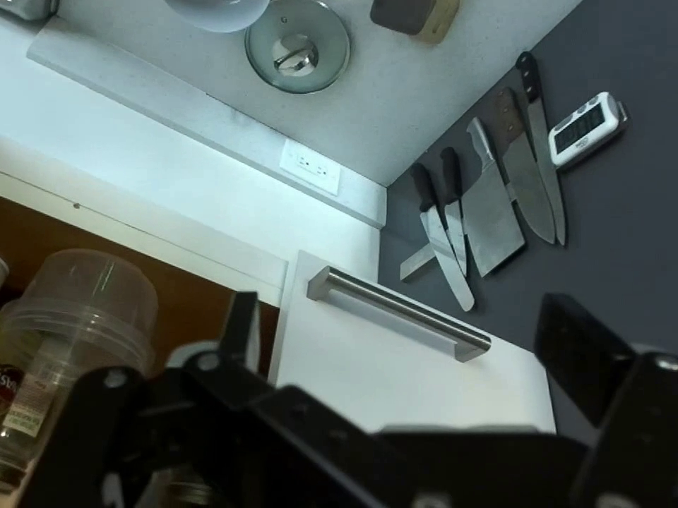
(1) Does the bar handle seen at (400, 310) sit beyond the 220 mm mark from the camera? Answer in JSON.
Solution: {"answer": true}
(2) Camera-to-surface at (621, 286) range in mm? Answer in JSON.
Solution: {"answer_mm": 524}
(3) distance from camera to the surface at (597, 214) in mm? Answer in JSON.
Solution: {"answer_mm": 584}
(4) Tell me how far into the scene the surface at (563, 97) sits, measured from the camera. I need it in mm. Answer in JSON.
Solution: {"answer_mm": 711}
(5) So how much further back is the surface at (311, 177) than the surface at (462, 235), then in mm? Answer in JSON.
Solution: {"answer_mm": 207}
